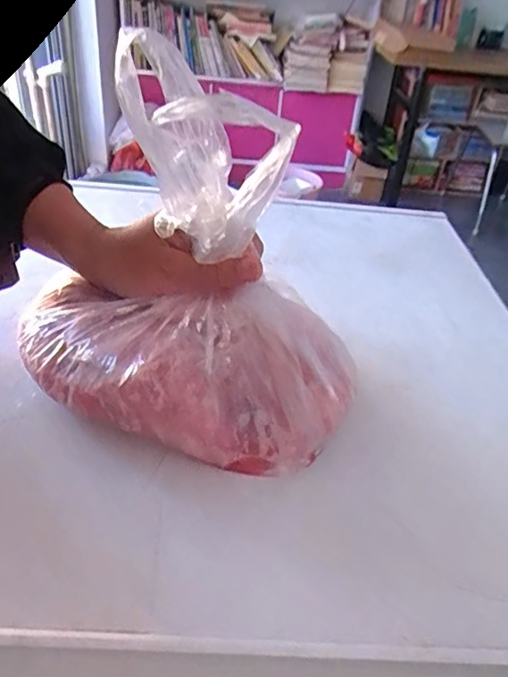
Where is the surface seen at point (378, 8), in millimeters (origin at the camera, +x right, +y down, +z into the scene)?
(387, -1020, 1671)

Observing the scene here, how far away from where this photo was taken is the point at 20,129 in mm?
372

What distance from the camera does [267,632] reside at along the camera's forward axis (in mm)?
242

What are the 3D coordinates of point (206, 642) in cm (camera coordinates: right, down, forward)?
(-2.1, 13.4, 23.9)

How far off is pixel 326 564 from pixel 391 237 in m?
0.384

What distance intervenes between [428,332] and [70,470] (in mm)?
299

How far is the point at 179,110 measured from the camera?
0.231 metres

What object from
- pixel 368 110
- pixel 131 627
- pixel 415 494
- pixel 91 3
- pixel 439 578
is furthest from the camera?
pixel 368 110

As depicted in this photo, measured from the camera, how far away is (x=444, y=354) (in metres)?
0.428

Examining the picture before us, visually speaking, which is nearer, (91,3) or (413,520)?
(413,520)

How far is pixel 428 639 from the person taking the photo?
247 mm

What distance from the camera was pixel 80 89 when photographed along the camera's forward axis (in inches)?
70.46

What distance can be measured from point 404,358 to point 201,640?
0.861 feet

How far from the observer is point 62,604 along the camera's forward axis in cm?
24.5

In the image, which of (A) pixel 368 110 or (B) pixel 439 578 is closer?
(B) pixel 439 578

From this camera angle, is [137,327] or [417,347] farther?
[417,347]

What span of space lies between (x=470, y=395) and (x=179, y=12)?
6.729 feet

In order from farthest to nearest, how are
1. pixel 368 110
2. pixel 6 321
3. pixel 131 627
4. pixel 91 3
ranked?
pixel 368 110, pixel 91 3, pixel 6 321, pixel 131 627

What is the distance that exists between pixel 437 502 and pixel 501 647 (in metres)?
0.076

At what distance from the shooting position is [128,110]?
23.7 cm

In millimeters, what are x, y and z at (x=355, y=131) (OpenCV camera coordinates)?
(400, -812, 2123)

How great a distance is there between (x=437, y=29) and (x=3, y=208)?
5.178 feet

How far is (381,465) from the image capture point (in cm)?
32.5
